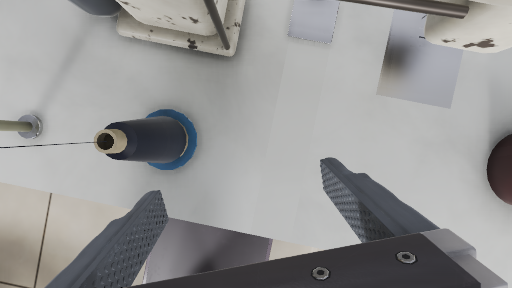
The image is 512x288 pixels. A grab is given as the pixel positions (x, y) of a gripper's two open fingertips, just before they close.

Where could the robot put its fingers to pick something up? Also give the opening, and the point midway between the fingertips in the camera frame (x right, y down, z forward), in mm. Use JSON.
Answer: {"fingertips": [[131, 110], [133, 171]], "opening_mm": 58, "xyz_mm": [-117, -3, 248]}

